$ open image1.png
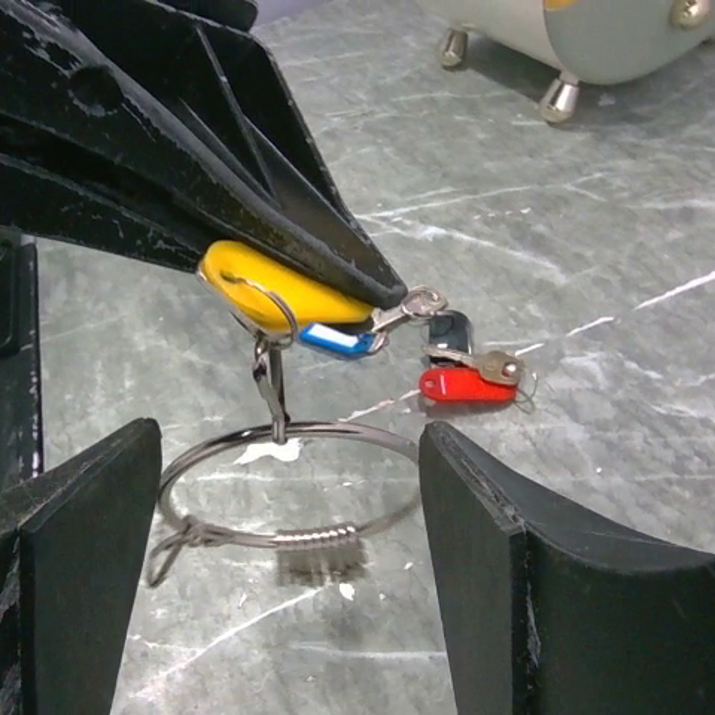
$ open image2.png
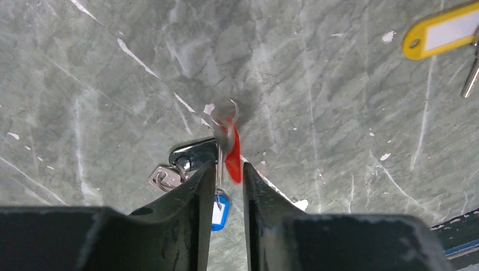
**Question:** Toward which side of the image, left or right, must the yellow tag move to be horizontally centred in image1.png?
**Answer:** right

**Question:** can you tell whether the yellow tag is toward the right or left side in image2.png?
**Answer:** right

